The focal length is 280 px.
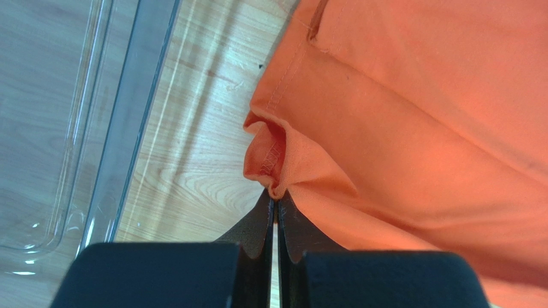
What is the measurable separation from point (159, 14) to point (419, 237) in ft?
0.883

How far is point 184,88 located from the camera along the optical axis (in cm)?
18.8

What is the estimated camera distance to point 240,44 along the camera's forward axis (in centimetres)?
18.3

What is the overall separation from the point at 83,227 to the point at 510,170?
1.159 feet

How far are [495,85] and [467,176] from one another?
75 mm

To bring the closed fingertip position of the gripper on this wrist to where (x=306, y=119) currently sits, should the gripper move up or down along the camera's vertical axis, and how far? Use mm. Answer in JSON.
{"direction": "up", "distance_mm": 46}

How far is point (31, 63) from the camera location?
6.78 inches

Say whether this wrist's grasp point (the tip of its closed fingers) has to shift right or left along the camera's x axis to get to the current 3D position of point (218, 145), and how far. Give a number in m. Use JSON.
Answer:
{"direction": "left", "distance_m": 0.043}

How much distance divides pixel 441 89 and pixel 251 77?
0.457ft

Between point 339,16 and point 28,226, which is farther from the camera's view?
point 28,226

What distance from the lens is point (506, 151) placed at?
227 millimetres

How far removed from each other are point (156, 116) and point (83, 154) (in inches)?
2.33

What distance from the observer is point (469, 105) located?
0.691ft

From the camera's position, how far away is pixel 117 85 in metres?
0.183

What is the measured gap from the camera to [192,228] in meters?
0.225

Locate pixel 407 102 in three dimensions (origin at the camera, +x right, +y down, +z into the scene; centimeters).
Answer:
(9.6, -4.0, 20.5)

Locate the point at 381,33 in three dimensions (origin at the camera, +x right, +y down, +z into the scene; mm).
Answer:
(69, -82, 184)

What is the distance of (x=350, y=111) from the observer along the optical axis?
8.04 inches

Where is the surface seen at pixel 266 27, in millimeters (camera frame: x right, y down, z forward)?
(-7, -85, 181)

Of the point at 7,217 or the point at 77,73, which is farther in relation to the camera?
the point at 7,217

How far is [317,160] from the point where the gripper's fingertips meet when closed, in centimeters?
5.4

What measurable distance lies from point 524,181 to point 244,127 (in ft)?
0.805

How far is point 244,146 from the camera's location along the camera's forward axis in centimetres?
20.7

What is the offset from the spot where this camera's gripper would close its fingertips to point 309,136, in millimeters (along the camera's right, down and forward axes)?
(24, -34, 58)
